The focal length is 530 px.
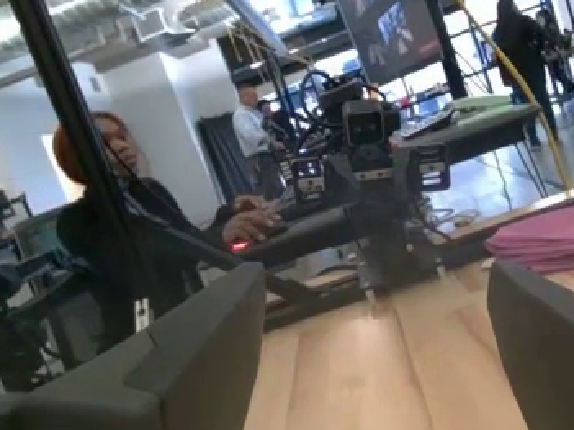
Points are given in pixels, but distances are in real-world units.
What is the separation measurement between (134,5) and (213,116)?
1.29 metres

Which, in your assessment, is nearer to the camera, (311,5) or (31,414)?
(31,414)

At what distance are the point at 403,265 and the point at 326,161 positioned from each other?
24.9cm

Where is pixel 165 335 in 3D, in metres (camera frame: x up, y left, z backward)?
(-0.016, 0.016, -0.074)

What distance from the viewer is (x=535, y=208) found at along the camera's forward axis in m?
0.85

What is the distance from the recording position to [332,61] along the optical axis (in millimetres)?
5385

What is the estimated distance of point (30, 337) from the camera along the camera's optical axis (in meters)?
0.87

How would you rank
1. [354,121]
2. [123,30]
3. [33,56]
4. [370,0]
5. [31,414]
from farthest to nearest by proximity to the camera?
1. [123,30]
2. [370,0]
3. [33,56]
4. [354,121]
5. [31,414]

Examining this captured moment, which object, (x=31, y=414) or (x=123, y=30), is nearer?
(x=31, y=414)

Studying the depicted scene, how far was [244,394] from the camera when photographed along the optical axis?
0.303 ft

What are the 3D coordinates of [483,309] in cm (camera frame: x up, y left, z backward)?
(-11.1, -23.1, -60.8)

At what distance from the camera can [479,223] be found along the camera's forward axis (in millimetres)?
882

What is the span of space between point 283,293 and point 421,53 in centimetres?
61.8

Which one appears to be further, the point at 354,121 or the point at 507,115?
the point at 507,115

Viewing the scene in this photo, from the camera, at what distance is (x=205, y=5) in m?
5.37

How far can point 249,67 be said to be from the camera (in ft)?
17.89

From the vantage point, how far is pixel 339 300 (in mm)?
794

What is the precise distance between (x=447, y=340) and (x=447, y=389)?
0.09 meters

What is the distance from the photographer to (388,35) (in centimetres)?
122.6

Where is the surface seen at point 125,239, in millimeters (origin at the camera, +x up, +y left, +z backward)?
(-34, 230, -787)

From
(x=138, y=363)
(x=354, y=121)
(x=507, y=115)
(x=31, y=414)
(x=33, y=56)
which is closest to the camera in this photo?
(x=31, y=414)

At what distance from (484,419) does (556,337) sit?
39.9 cm

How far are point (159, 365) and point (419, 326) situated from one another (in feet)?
1.98
